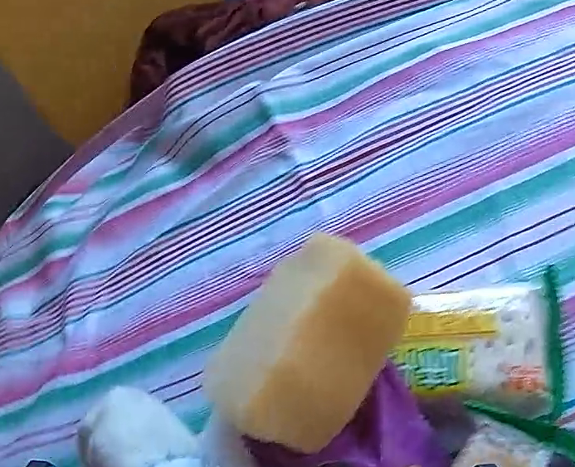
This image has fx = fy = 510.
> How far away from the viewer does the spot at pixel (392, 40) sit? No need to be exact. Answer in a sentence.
Its depth is about 0.33 m.
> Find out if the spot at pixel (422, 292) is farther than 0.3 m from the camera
No
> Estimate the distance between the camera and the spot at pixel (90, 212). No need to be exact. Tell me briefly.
Approximately 0.38 m.
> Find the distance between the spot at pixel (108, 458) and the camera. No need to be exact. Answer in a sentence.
The spot at pixel (108, 458) sits about 0.17 m away.
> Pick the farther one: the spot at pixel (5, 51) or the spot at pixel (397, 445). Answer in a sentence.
It would be the spot at pixel (5, 51).
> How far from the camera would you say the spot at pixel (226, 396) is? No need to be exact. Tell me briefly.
Maybe 0.15 m.
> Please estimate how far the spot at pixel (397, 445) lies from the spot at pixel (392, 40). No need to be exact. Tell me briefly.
Approximately 0.27 m.
